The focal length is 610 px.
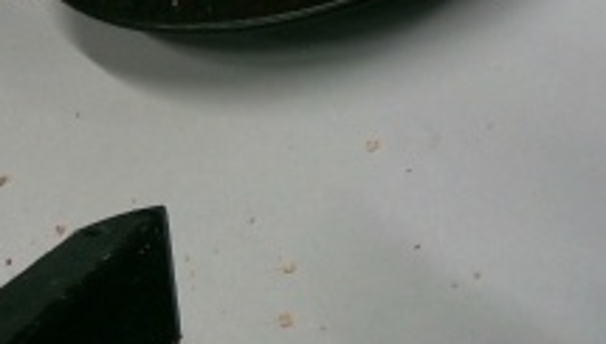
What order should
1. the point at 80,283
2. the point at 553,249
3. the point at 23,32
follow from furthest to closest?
1. the point at 23,32
2. the point at 553,249
3. the point at 80,283

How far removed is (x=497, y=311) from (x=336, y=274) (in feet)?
0.126

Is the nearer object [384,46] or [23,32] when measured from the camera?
[384,46]

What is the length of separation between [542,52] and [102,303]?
13.5cm

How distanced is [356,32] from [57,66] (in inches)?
4.21

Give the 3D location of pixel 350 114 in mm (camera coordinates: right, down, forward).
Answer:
(14, -16, 174)

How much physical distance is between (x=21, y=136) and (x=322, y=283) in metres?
0.120

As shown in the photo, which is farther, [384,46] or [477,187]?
[384,46]

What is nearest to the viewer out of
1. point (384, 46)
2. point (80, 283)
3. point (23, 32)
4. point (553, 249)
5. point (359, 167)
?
point (80, 283)

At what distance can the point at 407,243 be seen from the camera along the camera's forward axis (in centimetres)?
14.4

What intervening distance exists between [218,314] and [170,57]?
0.099m

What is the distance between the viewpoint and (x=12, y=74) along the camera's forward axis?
0.234m

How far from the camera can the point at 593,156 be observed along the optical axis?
141mm

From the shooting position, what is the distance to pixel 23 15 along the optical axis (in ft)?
0.840

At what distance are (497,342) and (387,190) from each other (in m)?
0.048

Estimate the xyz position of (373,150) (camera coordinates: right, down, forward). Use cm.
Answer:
(1.9, -0.6, 16.4)

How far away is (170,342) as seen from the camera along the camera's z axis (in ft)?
0.310

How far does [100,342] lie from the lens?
78mm

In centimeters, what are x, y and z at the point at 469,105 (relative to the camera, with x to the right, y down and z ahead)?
(4.5, -1.8, 16.2)

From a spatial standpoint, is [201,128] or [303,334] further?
[201,128]

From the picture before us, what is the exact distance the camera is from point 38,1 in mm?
259

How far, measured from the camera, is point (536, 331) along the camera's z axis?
0.122m

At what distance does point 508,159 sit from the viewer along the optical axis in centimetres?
14.8
